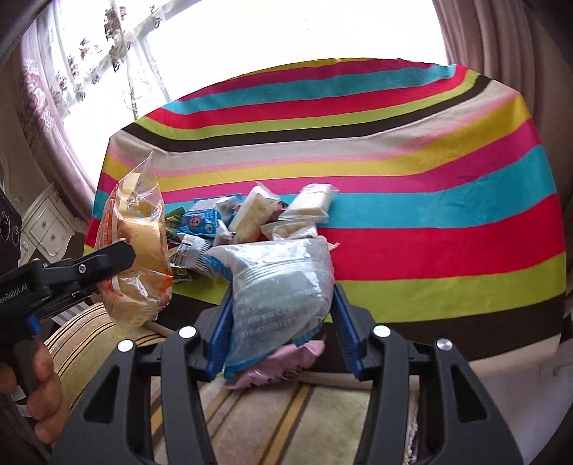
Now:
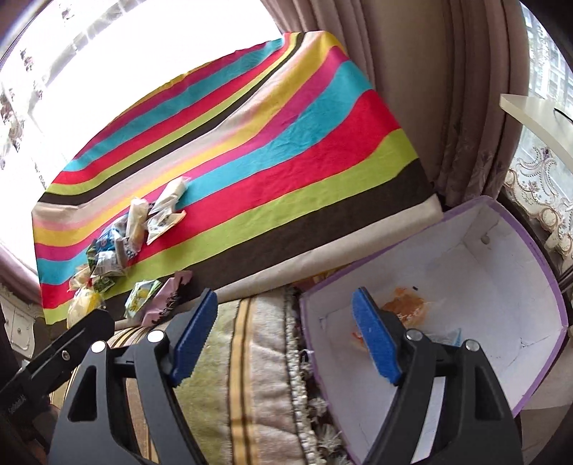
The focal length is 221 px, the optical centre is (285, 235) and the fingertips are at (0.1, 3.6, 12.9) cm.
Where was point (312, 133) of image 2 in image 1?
[489, 208]
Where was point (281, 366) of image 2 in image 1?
out of view
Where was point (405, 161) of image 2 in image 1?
[556, 290]
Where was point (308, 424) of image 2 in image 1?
out of view
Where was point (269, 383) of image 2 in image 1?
out of view
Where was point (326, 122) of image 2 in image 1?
[506, 204]
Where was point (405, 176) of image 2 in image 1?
[550, 305]
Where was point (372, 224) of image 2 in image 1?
[517, 349]
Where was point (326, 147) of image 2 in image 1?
[499, 234]
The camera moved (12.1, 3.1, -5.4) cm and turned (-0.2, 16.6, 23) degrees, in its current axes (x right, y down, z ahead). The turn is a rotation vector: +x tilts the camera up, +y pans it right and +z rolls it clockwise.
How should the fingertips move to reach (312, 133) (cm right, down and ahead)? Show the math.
Match in image 1: (489, 208)
Lens distortion: too large to triangulate
Depth ≈ 30.2 cm
Right of the camera ≈ 3.9 cm
Down from the camera ≈ -15.2 cm
From the fingertips = (right, down, depth) - fingertips = (3.9, -15.2, 30.2) - (0.1, 3.6, 12.9) = (3.8, -18.8, 17.3) cm
Is that point where the fingertips would close? no
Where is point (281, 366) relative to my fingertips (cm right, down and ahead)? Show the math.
Match in image 1: out of view, so can't triangulate
Depth ≈ 14.9 cm
Right of the camera ≈ -0.4 cm
Down from the camera ≈ 10.1 cm
From the fingertips = (right, down, depth) - fingertips = (-0.4, 10.1, 14.9) - (0.1, 3.6, 12.9) = (-0.5, 6.5, 2.0) cm
Is that point where the fingertips would close? no
